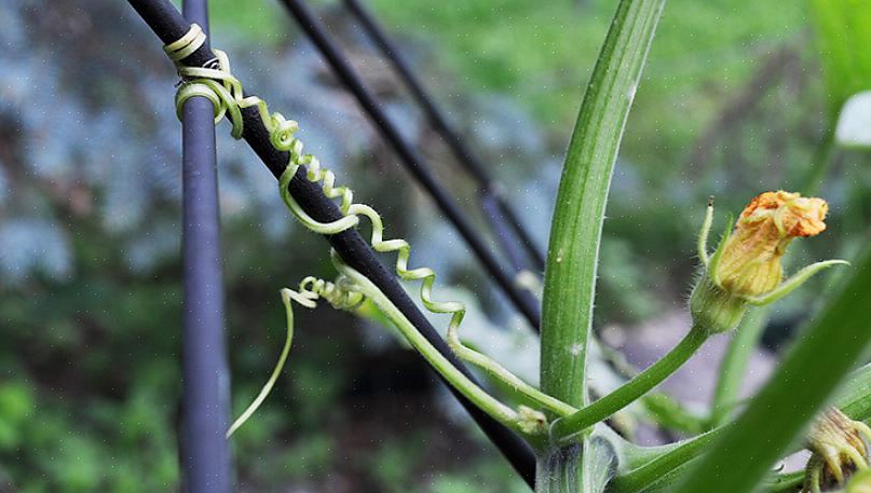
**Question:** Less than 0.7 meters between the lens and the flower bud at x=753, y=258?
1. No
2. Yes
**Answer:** 2

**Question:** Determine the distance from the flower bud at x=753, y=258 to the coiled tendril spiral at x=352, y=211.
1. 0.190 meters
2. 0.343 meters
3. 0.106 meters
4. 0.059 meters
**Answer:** 3

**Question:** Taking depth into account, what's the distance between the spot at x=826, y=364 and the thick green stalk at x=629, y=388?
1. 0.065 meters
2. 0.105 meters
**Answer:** 2

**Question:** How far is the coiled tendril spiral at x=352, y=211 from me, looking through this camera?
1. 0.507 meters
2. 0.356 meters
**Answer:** 2

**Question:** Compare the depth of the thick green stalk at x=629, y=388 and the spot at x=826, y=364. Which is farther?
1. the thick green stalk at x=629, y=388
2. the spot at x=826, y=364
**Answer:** 1

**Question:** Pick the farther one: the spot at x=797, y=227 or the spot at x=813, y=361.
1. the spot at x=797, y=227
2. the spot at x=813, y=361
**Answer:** 1

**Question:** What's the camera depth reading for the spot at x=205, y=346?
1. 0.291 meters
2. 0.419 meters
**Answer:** 1

